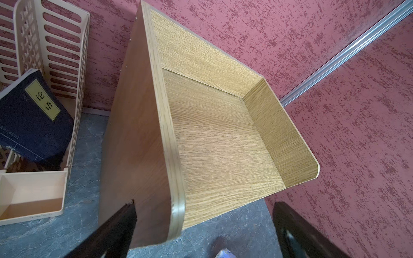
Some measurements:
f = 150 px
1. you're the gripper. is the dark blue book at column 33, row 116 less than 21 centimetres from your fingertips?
No
